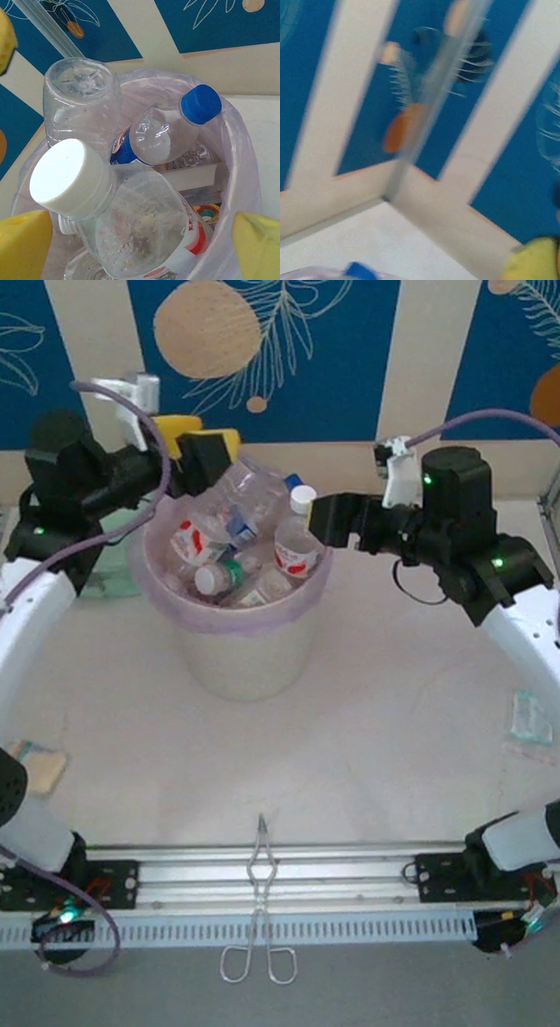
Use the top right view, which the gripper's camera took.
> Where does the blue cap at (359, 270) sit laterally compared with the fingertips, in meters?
0.046 m left
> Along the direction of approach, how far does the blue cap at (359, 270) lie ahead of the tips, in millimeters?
about 106 mm
